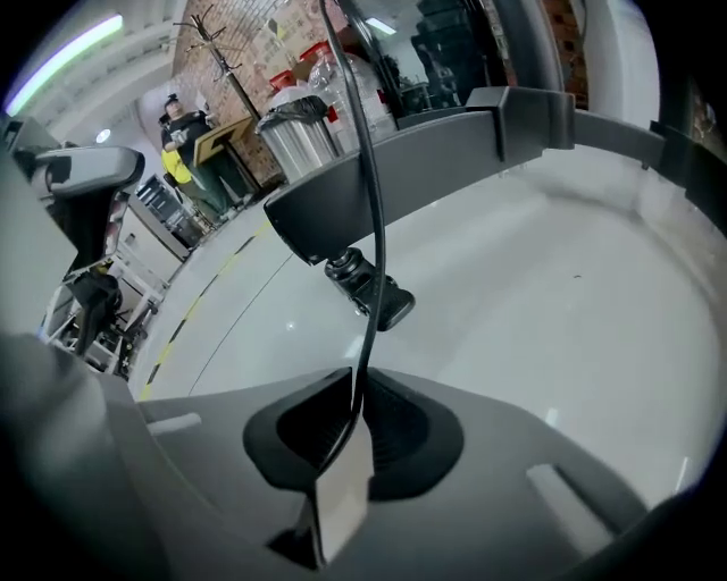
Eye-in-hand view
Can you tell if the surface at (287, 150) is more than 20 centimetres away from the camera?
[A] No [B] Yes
B
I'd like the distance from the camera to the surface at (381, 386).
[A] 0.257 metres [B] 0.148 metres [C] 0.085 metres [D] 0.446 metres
C
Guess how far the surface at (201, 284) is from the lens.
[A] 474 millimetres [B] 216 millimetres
A
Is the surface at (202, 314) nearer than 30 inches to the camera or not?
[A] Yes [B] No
A
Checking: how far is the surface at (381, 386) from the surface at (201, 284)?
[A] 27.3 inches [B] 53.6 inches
A
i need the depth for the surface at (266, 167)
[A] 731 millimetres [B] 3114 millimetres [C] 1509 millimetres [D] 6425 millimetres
C
